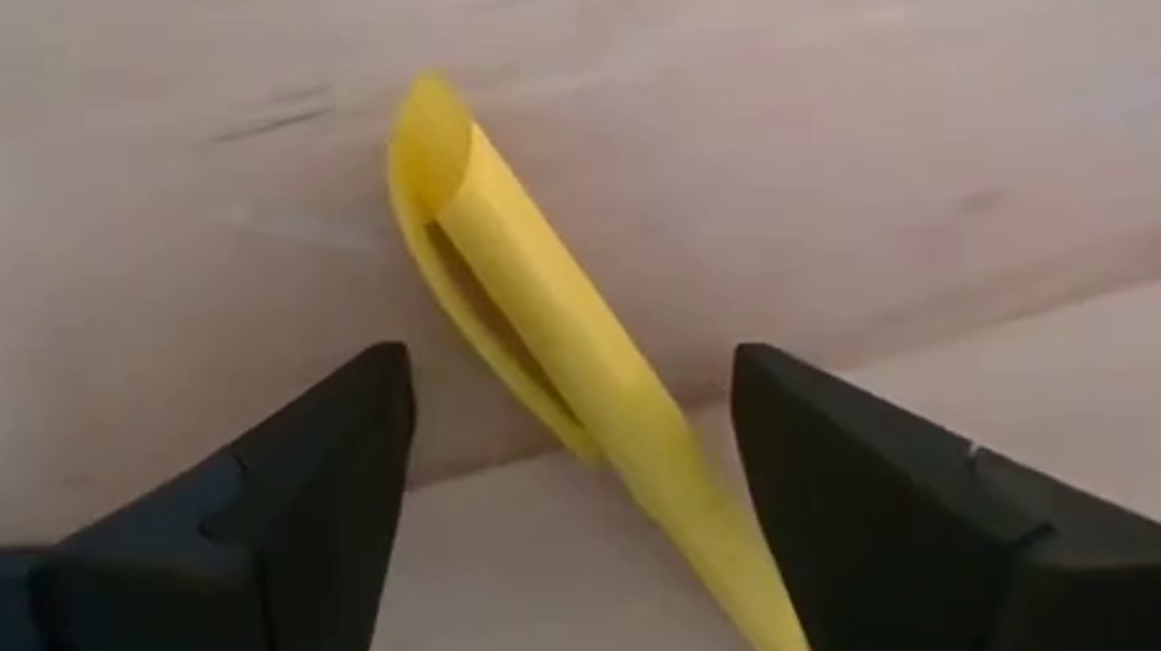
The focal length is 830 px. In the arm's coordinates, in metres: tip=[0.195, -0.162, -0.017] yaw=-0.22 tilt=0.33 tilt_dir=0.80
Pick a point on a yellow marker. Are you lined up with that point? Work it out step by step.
Yellow marker: at (547, 324)
Going straight down, the gripper lands at: (578, 387)
Offset right in the image ≈ -0.007 m
Offset up in the image ≈ 0.011 m
Image right, in the arm's axes = (cos(yaw), sin(yaw)) = (cos(-0.22), sin(-0.22)) = (0.976, -0.218)
Image up, in the arm's axes = (-sin(yaw), cos(yaw)) = (0.218, 0.976)
Move = offset right × image right + offset up × image up = -0.007 × (0.976, -0.218) + 0.011 × (0.218, 0.976) = (-0.004, 0.012) m
New position = tip + move = (0.195, -0.162) + (-0.004, 0.012) = (0.191, -0.150) m
Distance to move = √((-0.004)² + 0.012²) = 0.013 m
Lined up (within 0.02 m)? 0.013 < 0.02, so yes
